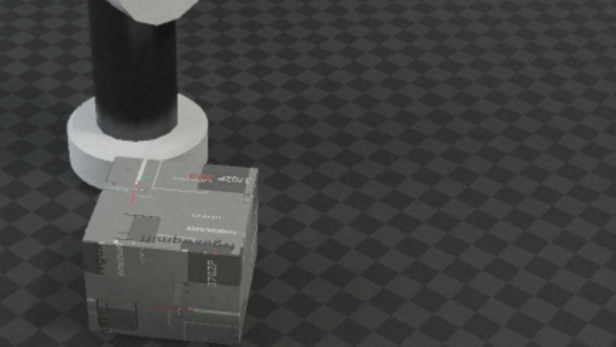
is the camera less than 50 cm away from the point at x=76, y=24
No.
is the camera less than 130 cm away from the box located at x=172, y=251
Yes.
is the camera less than 100 cm away from the point at x=88, y=330
Yes.
is the camera less than 30 cm away from the point at x=226, y=312
No.
